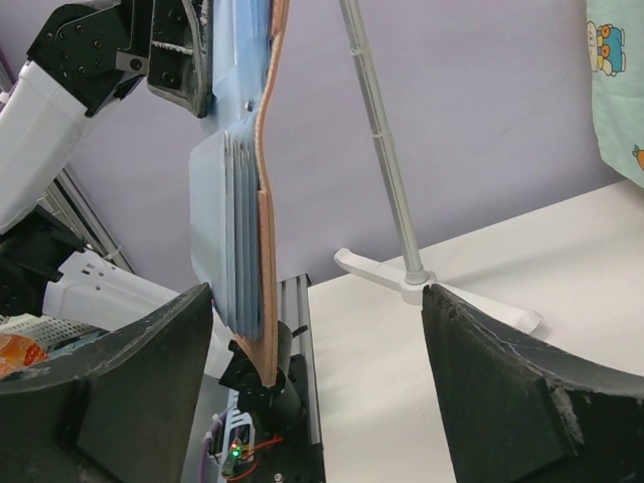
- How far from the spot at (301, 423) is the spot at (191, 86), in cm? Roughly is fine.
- They're about 44 cm apart.
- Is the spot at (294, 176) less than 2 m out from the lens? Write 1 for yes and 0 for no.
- 1
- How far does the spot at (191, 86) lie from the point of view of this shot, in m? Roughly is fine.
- Around 0.19 m.
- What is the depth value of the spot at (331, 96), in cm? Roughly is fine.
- The spot at (331, 96) sits about 67 cm away.
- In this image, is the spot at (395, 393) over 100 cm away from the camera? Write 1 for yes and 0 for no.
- 0
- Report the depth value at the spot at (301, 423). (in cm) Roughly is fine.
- Around 53 cm.
